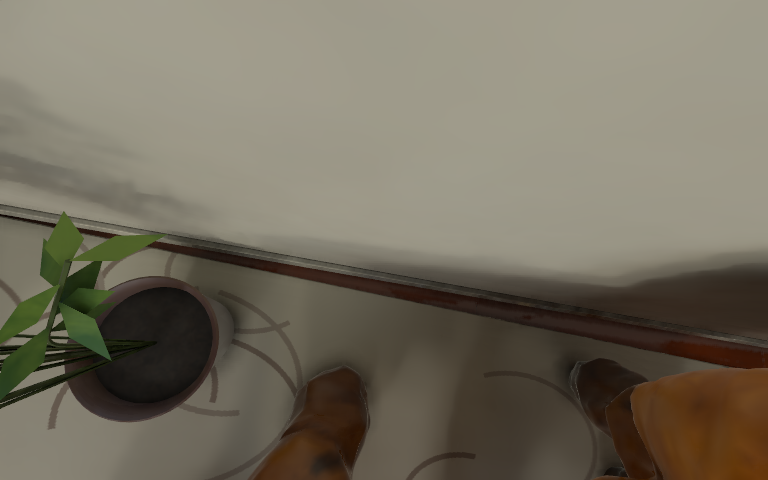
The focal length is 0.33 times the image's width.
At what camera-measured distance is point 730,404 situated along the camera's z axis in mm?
184

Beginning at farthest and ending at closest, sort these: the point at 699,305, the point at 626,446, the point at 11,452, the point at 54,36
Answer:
the point at 11,452, the point at 626,446, the point at 699,305, the point at 54,36

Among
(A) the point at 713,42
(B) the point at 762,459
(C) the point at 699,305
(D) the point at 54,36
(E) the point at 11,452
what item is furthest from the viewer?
(E) the point at 11,452

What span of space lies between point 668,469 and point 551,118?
0.332 m

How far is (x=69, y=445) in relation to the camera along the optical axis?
56.7 centimetres

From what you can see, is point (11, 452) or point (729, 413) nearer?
point (729, 413)

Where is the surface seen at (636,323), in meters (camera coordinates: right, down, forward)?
(0.670, 0.222, 0.737)

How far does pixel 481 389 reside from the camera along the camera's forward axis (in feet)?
2.288

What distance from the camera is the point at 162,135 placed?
0.527ft

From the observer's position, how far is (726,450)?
0.183 meters

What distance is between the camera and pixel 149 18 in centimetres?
8.6

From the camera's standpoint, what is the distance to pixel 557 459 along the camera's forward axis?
2.256 feet

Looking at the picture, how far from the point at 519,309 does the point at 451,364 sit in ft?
0.804

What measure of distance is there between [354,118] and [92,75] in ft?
0.369

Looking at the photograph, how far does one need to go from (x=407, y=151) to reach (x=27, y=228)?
967 mm

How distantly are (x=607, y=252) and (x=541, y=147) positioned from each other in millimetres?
181

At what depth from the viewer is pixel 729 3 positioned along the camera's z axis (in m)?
0.059

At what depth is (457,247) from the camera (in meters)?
0.306

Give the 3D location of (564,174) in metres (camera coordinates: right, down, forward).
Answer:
(0.086, -0.031, 0.133)

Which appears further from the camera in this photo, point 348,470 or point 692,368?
point 692,368

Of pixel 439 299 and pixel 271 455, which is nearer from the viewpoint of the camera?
pixel 271 455

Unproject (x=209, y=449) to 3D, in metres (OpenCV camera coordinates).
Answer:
(-0.375, 0.450, 0.597)

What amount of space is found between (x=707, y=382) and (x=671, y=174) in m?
0.203
